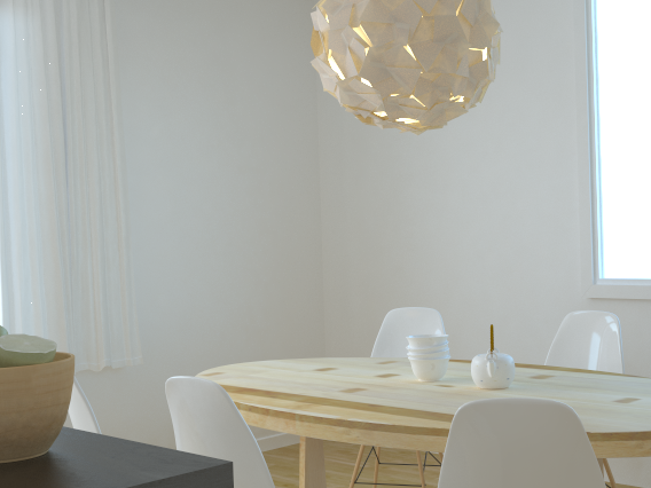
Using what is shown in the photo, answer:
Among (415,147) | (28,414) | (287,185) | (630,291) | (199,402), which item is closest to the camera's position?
(28,414)

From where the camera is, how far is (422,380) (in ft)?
11.6

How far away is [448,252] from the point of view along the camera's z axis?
18.1ft

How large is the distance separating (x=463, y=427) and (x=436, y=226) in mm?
3454

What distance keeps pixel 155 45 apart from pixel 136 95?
0.30m

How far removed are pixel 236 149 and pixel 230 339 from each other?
1.07 m

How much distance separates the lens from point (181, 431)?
9.04 feet

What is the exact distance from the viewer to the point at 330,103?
615 cm

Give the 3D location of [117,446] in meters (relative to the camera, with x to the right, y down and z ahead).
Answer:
(-0.32, 0.31, 1.58)

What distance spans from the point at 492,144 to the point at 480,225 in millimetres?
429

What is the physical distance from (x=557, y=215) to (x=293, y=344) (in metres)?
1.88

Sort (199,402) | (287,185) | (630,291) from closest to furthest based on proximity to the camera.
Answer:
(199,402)
(630,291)
(287,185)

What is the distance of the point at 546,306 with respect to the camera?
199 inches

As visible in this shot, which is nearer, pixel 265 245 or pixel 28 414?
pixel 28 414

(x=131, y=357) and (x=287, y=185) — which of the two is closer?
(x=131, y=357)

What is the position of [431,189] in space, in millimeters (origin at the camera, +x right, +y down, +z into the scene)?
(588, -302, 5590)

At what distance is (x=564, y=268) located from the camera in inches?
196

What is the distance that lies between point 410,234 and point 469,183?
20.0 inches

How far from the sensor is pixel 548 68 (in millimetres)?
5001

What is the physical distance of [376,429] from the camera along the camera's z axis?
9.29 ft

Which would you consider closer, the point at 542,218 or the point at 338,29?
the point at 338,29

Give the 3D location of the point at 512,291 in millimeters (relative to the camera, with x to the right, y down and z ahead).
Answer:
(973, 247, 5209)

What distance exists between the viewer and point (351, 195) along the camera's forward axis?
6050 millimetres
